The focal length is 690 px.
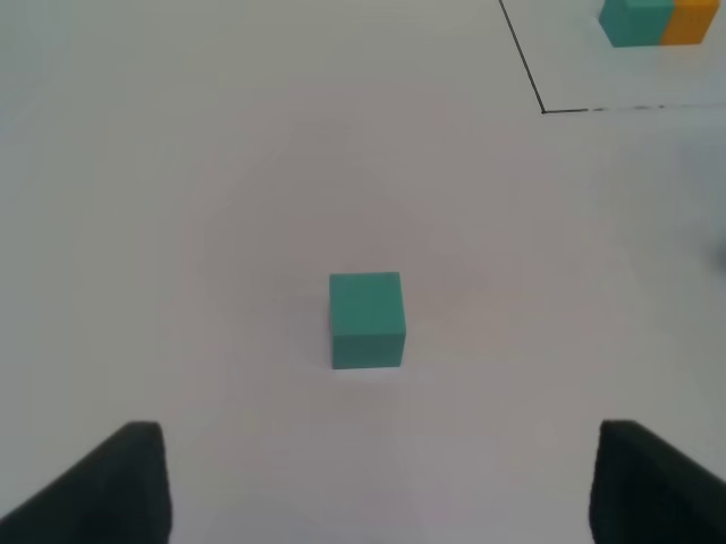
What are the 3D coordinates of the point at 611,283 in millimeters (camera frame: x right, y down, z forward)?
(141, 9, 392)

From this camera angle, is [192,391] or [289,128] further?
[289,128]

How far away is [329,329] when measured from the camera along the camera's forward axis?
1.220 feet

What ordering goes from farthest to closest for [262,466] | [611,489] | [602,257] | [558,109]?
1. [558,109]
2. [602,257]
3. [262,466]
4. [611,489]

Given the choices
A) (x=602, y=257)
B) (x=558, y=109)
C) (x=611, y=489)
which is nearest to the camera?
(x=611, y=489)

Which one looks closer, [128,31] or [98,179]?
[98,179]

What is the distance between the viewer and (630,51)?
1.704 feet

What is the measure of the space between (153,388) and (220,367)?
0.112 ft

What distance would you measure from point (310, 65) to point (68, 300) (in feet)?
0.789

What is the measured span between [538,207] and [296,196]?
149mm

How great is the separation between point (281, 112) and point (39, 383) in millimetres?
232

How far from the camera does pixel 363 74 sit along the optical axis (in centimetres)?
49.8

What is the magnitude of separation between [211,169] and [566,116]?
0.242 meters

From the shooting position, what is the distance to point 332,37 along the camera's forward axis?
20.60 inches

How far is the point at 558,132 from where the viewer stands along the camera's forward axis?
0.465 metres

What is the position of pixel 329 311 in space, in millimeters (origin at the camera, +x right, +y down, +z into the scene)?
(-18, 24, 379)

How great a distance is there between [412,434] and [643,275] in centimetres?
16.6

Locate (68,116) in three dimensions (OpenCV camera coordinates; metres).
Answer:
(-0.197, -0.102, 0.468)

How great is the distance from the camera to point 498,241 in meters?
0.409

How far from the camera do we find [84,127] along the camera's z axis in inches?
18.16

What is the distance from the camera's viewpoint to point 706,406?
34.8 cm

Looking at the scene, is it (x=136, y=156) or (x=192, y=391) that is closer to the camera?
(x=192, y=391)

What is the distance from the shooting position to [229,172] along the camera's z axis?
1.442 ft
